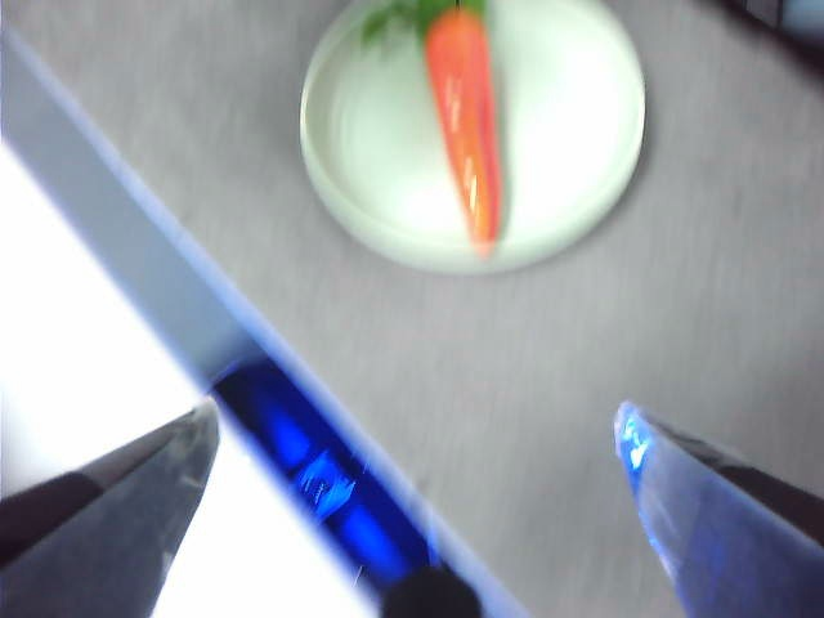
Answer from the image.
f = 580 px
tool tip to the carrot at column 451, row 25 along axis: 10 inches
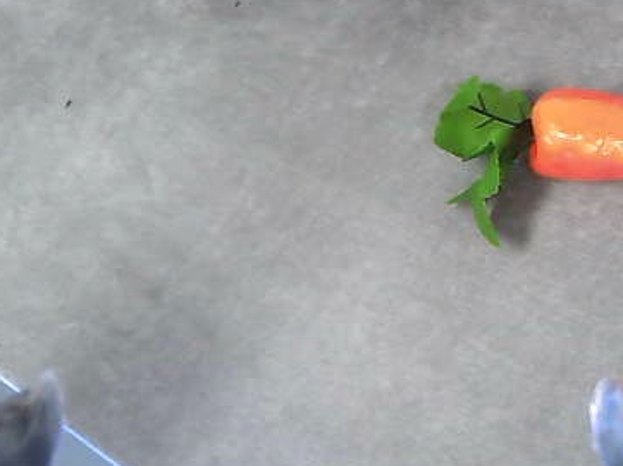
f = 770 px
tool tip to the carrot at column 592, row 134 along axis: 8 inches
